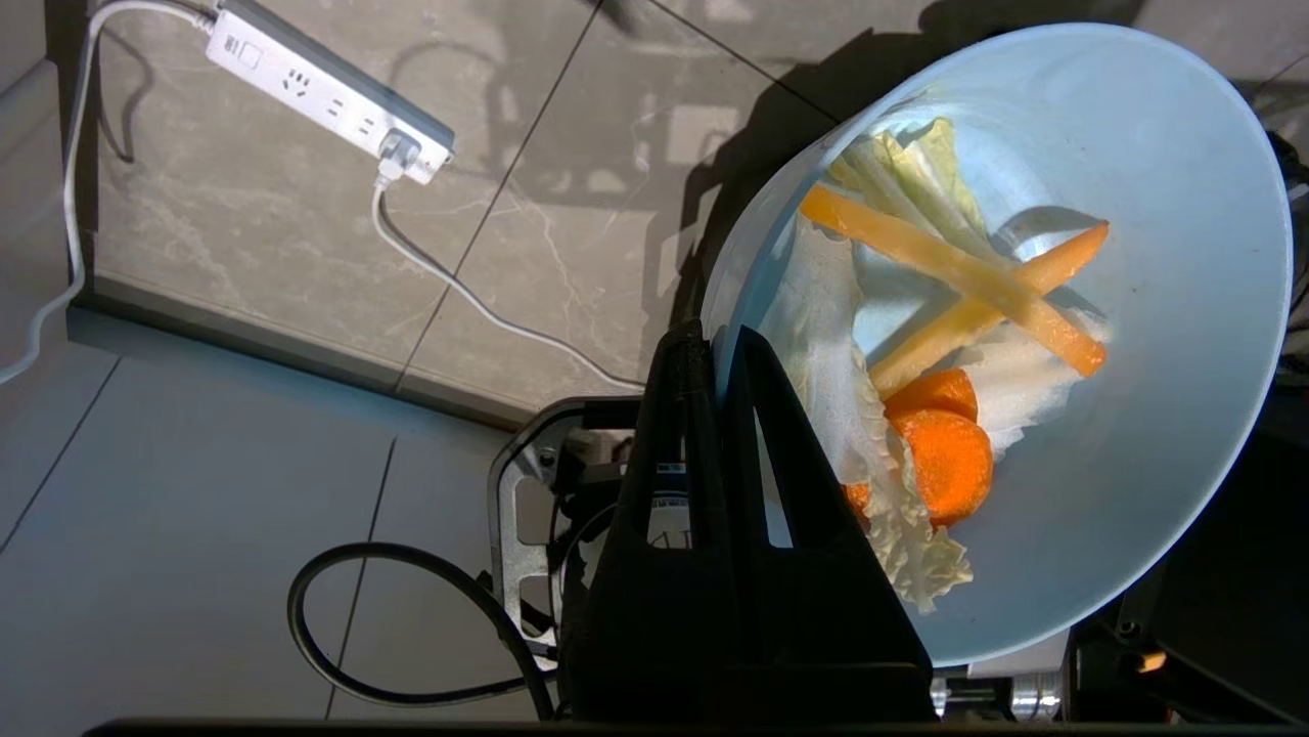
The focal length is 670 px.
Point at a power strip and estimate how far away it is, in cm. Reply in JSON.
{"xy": [261, 49], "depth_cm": 57.2}
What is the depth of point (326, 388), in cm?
94.0
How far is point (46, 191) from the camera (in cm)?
55.8
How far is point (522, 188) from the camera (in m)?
0.726
